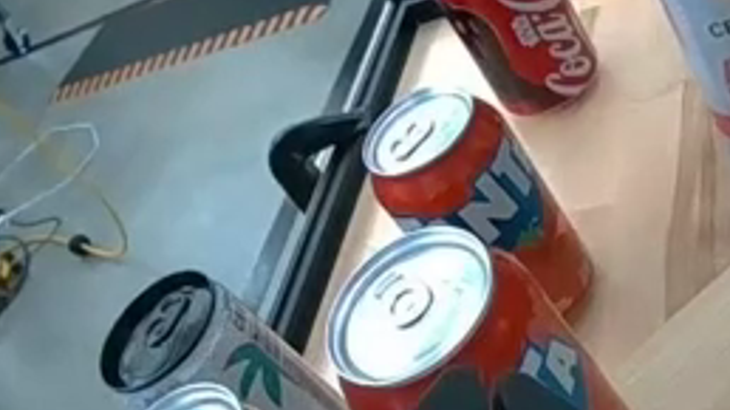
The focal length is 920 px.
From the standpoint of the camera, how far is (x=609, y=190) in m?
0.483

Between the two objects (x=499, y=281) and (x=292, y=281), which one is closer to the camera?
(x=499, y=281)

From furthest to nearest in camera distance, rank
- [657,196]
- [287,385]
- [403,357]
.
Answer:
[657,196], [287,385], [403,357]

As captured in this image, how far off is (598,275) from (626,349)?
4.9 centimetres

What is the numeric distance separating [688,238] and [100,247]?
2413mm

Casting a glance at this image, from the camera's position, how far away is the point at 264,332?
35.2cm

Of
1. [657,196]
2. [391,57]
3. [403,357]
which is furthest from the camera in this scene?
[391,57]

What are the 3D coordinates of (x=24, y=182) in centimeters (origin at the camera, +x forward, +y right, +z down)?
(330.0, -120.3, -7.7)

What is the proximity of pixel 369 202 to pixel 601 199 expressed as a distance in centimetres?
16.5

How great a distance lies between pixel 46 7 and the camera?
15.064 ft

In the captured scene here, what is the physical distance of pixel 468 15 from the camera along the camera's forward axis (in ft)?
1.668

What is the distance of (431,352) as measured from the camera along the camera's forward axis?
9.42 inches

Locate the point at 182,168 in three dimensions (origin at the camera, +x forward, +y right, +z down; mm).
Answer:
(2713, -530, -105)

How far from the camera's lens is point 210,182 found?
100.93 inches

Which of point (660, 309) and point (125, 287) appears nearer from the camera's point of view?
point (660, 309)

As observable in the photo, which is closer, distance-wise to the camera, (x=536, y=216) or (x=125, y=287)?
(x=536, y=216)

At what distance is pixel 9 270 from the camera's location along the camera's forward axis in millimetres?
2834

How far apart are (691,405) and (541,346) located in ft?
0.351

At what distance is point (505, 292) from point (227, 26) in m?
3.080

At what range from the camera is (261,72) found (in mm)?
2844

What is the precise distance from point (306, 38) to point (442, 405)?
280.0cm

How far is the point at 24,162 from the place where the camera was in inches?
134.64

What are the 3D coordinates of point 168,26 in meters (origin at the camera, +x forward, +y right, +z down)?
(3.520, -0.736, -0.667)
